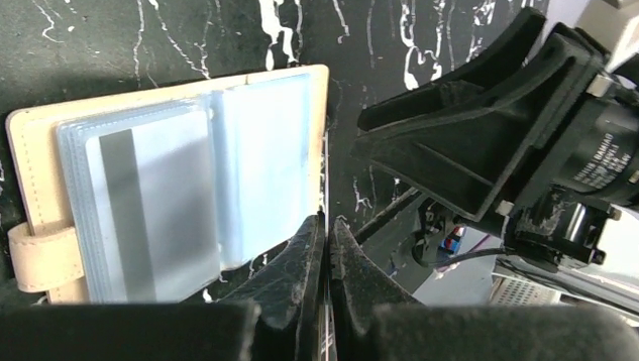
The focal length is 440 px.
Depth reading at the spot at pixel (163, 254), in cm? 19.2 cm
Judging from the image, how far is the spot at pixel (366, 104) from the spot at pixel (628, 342), in cm? 28.3 cm
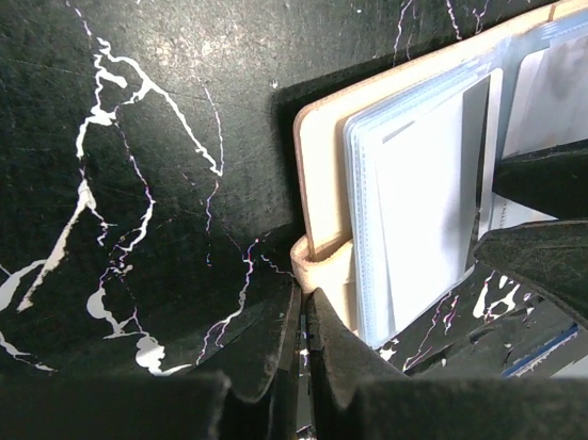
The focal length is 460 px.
Depth reading at the spot at pixel (411, 339), in cm? 21.9 cm
Judging from the image, how far is the spot at pixel (581, 51) from the spot at pixel (136, 297), in cm? 16.8 cm
